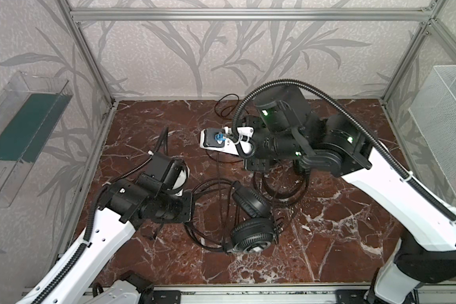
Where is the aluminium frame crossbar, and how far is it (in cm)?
(76, 13), 95.5 cm
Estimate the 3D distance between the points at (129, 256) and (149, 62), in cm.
69.3
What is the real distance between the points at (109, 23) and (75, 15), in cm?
10.3
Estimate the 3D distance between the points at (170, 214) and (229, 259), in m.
0.31
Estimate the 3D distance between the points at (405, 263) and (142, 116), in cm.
99.9
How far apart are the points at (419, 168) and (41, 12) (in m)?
1.36
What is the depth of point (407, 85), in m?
1.15
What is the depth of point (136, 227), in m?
0.51
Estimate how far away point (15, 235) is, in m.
0.76
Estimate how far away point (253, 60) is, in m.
1.14
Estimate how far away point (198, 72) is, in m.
1.18
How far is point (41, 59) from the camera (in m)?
0.87
